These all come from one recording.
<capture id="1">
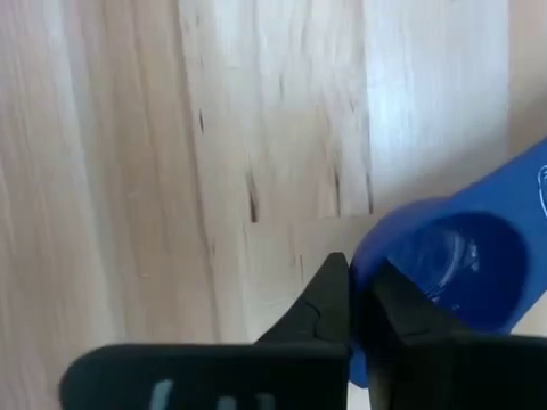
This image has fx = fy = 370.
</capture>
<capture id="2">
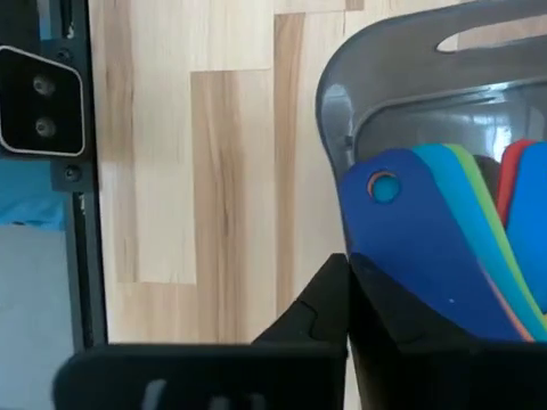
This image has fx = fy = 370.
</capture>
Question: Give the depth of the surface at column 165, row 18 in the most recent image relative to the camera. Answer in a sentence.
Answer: I'd estimate 0.194 metres.

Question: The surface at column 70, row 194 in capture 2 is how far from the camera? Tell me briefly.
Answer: 0.208 metres.

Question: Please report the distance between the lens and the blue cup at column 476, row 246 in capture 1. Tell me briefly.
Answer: Somewhere near 0.102 metres.

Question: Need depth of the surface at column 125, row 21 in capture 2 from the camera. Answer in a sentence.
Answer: I'd say 0.198 metres.

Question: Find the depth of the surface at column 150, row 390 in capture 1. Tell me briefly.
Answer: Estimated at 0.036 metres.

